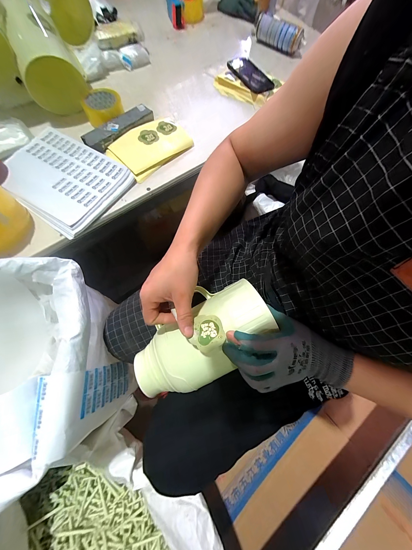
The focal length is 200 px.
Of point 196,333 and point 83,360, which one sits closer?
point 196,333

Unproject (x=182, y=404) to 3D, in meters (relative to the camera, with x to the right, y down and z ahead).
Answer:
(-0.040, 0.222, 0.348)

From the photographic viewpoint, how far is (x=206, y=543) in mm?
454

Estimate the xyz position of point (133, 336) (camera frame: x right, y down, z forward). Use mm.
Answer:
(-142, 121, 398)

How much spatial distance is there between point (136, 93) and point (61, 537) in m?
1.463

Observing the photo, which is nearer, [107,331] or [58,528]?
[107,331]

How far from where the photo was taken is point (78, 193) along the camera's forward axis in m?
0.475

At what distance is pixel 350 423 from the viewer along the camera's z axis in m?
0.751

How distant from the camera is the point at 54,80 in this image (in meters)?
0.527

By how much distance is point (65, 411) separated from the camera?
11.80 inches

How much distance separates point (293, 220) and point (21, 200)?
0.576 metres

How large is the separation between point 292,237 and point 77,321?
0.370 m

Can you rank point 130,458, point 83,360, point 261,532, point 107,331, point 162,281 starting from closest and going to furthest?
point 162,281 < point 83,360 < point 107,331 < point 130,458 < point 261,532

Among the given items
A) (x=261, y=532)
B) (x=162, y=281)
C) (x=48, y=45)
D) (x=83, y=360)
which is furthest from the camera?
(x=261, y=532)

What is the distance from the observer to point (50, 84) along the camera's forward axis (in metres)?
0.540

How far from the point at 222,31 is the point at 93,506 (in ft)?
5.475

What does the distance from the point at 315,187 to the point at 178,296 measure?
215mm

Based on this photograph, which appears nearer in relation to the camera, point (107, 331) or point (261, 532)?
point (107, 331)

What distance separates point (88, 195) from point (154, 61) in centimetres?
61.9

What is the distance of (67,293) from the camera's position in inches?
14.30

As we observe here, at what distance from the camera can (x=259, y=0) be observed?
719 mm

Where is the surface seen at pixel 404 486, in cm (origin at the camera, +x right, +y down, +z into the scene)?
(57.7, 61.5, 58.8)

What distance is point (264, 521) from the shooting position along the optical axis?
25.65 inches
